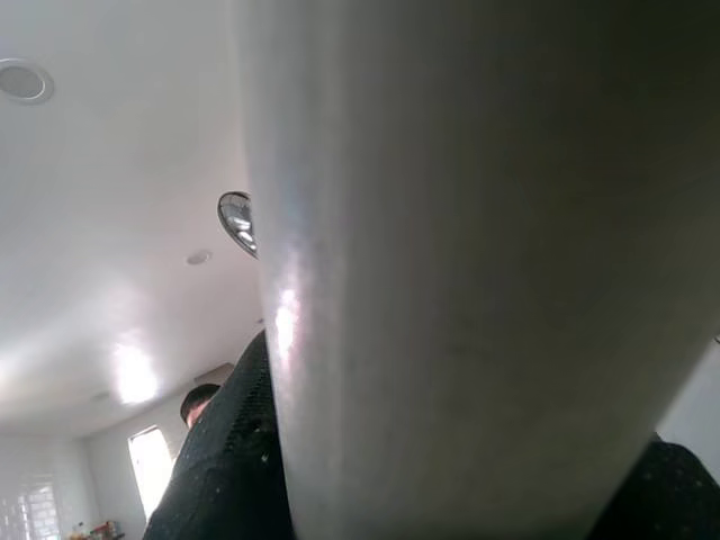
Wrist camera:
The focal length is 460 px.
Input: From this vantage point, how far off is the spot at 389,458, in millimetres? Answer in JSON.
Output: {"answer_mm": 58}
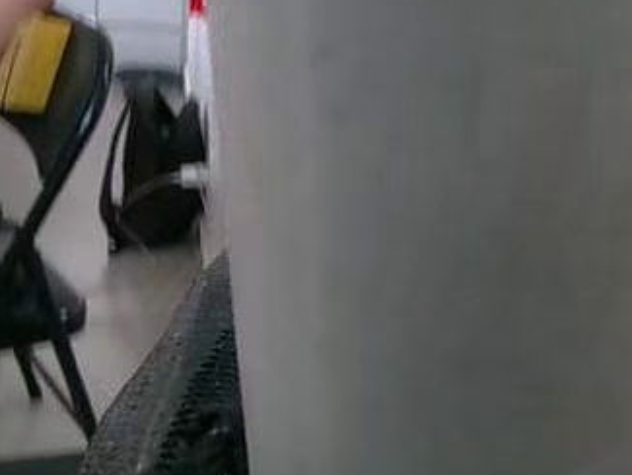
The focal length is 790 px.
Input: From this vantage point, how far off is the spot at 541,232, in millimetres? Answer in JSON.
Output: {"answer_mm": 51}
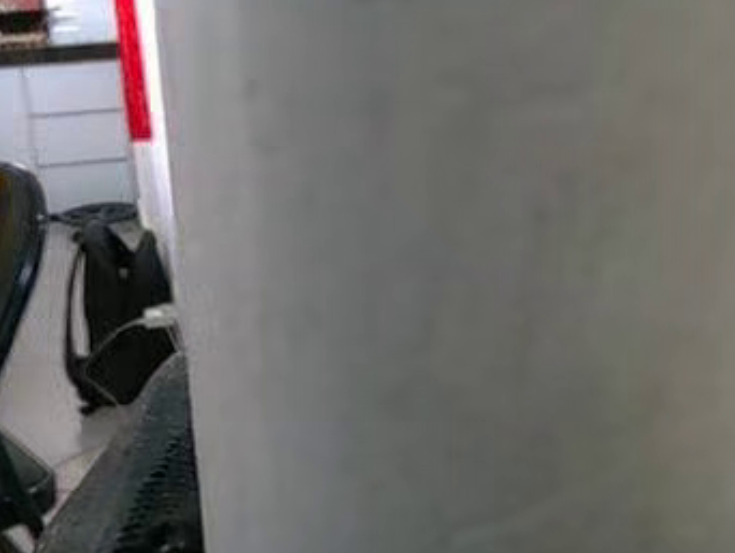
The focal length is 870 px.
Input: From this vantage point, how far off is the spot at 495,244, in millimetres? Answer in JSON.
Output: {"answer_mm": 53}
